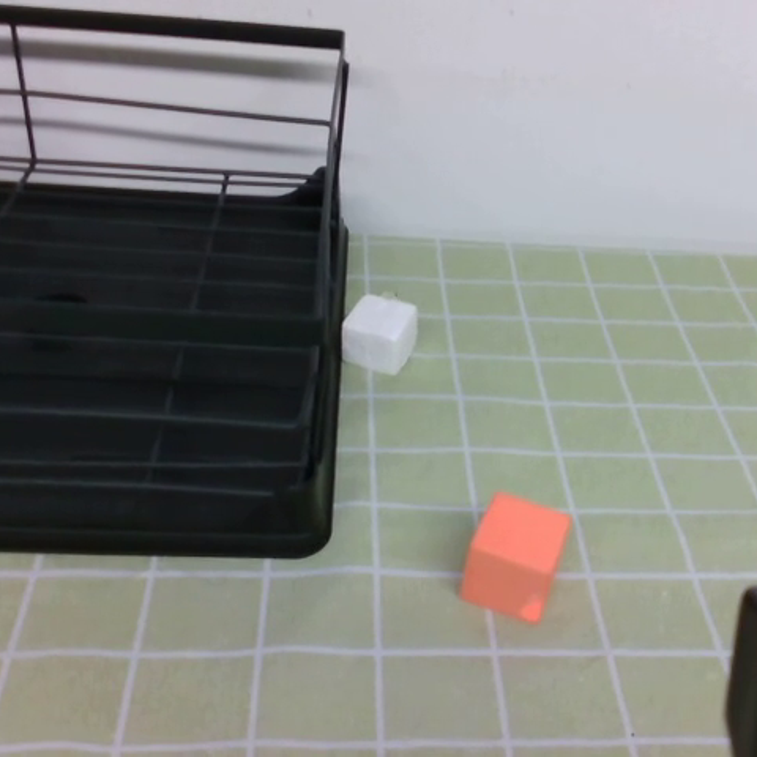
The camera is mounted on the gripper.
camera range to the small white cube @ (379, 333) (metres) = 0.502
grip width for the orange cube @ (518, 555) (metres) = 0.036
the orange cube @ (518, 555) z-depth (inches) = 15.2
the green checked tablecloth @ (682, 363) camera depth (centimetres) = 54.0
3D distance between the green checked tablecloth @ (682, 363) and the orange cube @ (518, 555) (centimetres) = 20.6
